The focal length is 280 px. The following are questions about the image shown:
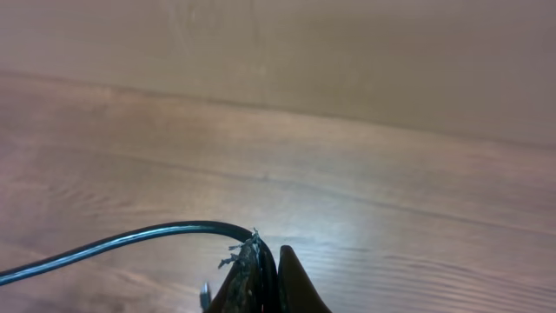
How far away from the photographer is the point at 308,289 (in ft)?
0.21

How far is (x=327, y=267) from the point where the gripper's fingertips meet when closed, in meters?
0.42

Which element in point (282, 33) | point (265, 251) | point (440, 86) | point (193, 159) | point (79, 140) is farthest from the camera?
point (79, 140)

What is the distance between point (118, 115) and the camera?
0.64m

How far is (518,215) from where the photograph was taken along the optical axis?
0.49m

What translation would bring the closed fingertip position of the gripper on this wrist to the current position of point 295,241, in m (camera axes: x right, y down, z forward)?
(0.036, 0.117, 0.402)

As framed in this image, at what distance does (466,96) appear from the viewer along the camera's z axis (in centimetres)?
47.0

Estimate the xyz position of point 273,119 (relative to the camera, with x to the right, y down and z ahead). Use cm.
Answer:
(-0.5, -7.5, 60.4)

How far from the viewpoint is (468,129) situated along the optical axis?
54.6 cm

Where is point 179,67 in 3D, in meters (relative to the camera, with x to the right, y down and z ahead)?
(-0.191, -0.174, 0.559)

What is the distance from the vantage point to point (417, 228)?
0.49m

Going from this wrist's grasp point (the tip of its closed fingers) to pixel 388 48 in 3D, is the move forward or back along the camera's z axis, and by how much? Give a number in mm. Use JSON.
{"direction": "forward", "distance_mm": 323}

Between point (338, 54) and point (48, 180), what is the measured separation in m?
0.63

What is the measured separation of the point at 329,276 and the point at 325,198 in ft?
0.44

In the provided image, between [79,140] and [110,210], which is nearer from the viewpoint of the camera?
[110,210]

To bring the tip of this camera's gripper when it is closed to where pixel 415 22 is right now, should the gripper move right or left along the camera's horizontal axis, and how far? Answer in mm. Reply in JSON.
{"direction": "right", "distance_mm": 185}

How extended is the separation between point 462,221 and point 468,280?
0.314 feet

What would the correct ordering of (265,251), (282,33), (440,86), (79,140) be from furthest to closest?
1. (79,140)
2. (440,86)
3. (282,33)
4. (265,251)

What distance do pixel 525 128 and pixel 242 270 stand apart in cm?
64.3

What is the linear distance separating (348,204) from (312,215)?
2.75 inches

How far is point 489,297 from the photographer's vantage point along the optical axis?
1.439 feet

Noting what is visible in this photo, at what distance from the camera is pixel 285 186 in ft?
1.77

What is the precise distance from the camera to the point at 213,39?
1.555 feet

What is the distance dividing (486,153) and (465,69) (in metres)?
0.21

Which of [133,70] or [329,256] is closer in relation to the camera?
[329,256]

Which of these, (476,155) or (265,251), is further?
(476,155)

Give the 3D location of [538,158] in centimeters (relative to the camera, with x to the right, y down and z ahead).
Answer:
(49.4, 0.7, 52.6)
